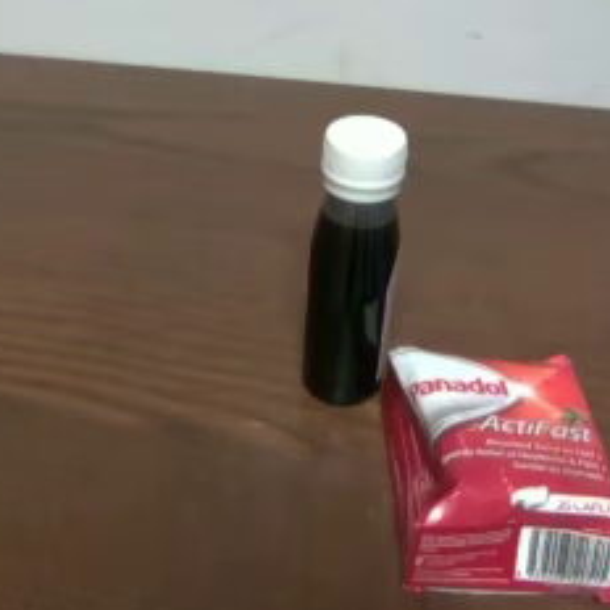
Hey, how wide's the white cap? [m] Digits only.
0.029
